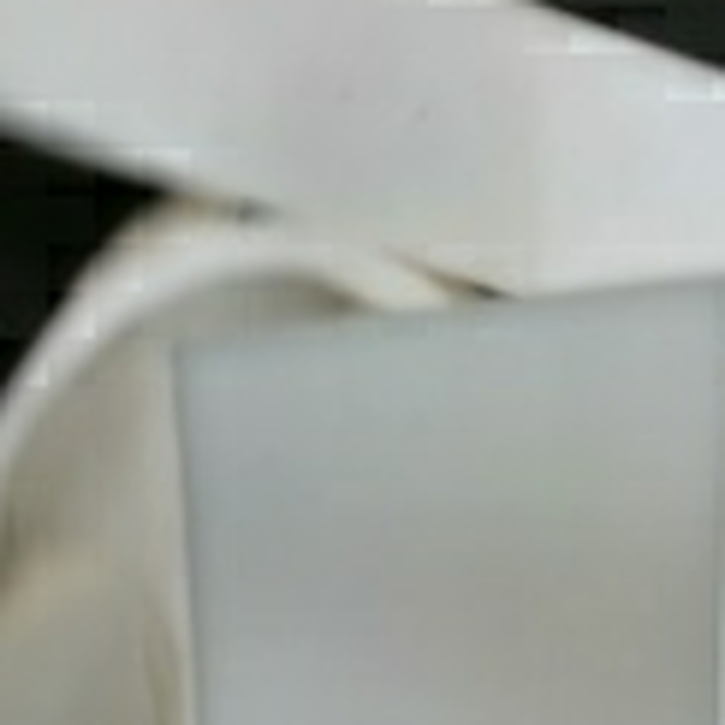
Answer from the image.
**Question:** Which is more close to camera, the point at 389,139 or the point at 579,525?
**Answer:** the point at 579,525

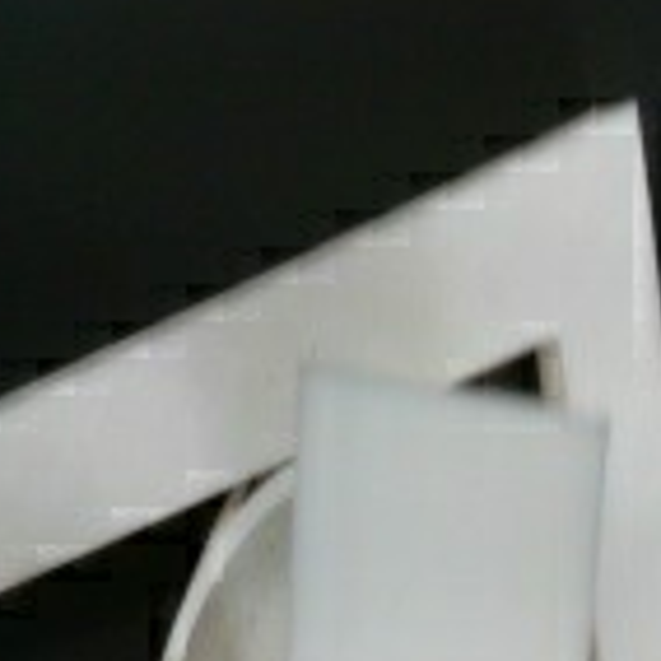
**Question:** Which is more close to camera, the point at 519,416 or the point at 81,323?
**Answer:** the point at 519,416

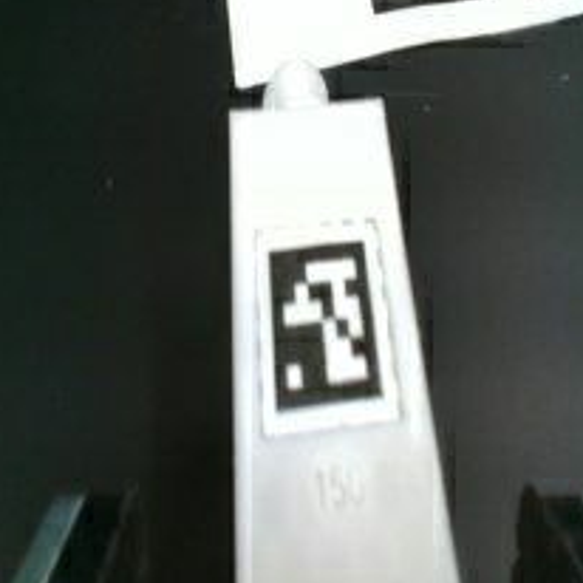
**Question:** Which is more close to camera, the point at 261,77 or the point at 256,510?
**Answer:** the point at 256,510

